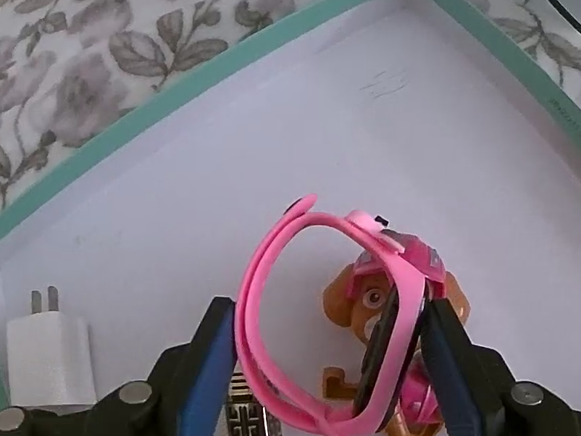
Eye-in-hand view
1. What's the pink watch's width in cm? Tell me briefly.
Roughly 4.9 centimetres.
2. Find the distance between the pink watch located at (x=274, y=391) and the white charger located at (x=49, y=349). In cm, please. Answer in a sentence.
The distance is about 11.0 centimetres.
3. Can you tell how far the white charger located at (x=49, y=349) is from the camera in cm? Tell me briefly.
15.3 centimetres or so.
